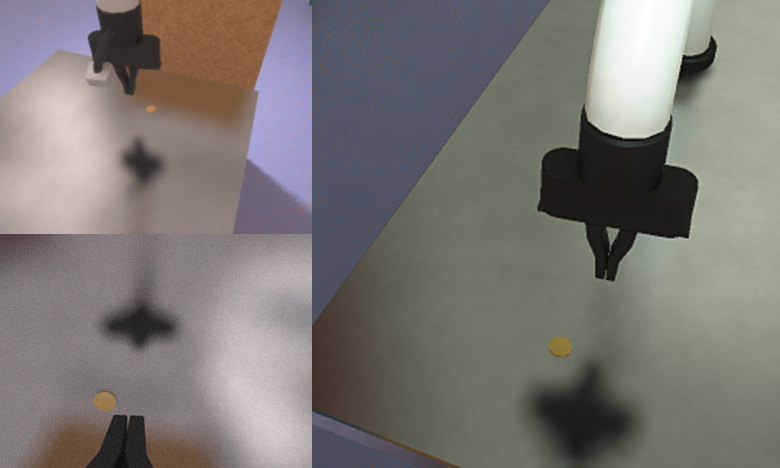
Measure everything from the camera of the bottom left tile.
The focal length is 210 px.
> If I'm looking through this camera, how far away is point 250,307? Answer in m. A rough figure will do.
0.19m
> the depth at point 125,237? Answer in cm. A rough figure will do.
16cm
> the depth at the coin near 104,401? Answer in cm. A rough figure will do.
21cm
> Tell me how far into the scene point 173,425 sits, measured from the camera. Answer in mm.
229mm
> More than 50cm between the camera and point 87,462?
No
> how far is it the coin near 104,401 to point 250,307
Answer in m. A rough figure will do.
0.17m
